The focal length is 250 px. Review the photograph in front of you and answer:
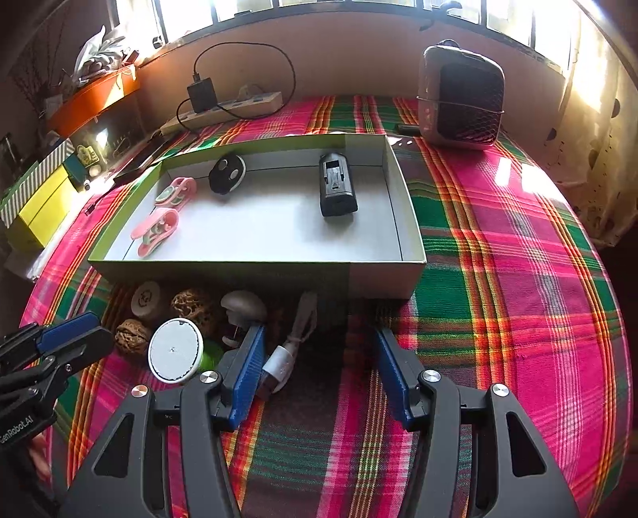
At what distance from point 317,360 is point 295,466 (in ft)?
0.189

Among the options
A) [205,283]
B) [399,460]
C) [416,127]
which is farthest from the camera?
[416,127]

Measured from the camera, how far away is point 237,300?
0.388ft

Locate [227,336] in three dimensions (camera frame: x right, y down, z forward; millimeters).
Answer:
(-48, 37, 123)

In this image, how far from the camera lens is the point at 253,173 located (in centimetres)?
22.6

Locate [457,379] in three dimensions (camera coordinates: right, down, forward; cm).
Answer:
(7.4, 5.9, 10.4)

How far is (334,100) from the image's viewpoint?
0.383 meters

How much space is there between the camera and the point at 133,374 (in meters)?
0.116

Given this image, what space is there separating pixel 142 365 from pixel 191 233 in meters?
0.112

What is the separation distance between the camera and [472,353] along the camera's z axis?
0.363 ft

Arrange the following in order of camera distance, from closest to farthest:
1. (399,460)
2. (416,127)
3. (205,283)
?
(399,460)
(205,283)
(416,127)

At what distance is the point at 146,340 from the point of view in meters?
0.116

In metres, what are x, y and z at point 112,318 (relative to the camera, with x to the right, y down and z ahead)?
(-0.163, 0.041, 0.142)

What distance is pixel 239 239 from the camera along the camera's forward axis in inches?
6.85

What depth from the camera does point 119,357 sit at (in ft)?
0.404

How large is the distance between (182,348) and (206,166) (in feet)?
0.657

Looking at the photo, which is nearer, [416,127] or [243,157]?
[243,157]

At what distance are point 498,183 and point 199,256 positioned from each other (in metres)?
0.298

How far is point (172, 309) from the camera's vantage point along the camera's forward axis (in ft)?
0.382

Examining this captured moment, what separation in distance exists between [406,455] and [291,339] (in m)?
0.084

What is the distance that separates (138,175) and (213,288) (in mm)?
303

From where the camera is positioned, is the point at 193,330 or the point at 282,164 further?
the point at 282,164

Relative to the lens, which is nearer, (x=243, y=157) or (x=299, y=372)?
(x=299, y=372)
